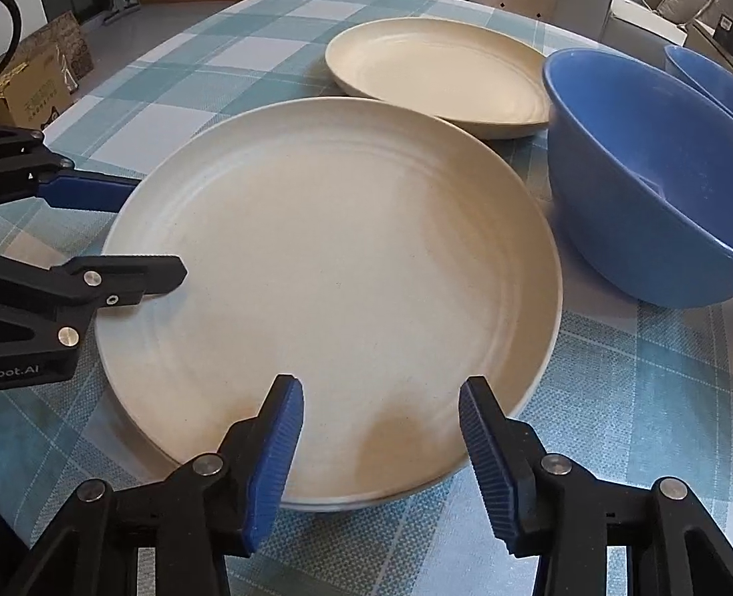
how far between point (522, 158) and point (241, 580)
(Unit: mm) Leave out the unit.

277

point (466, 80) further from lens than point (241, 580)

yes

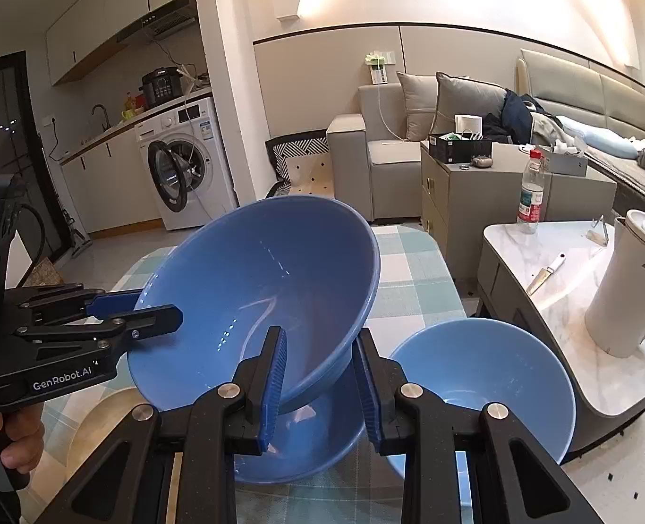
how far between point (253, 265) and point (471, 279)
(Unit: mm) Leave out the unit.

863

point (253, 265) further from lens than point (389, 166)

no

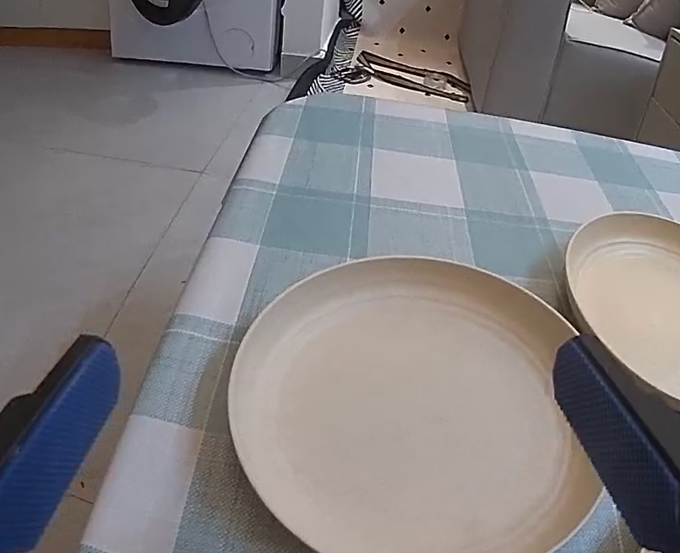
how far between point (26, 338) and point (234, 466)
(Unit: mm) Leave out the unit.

748

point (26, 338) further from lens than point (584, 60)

no

